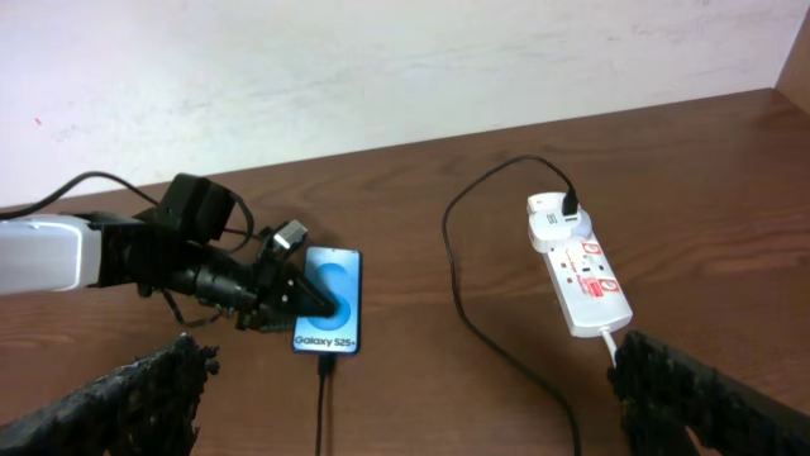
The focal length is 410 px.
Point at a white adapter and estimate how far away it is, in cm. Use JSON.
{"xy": [598, 310], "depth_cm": 42.5}
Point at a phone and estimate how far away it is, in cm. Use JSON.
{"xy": [324, 335], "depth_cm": 48.5}
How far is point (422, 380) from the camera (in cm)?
44.0
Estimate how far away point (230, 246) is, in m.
0.66
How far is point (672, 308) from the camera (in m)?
0.44
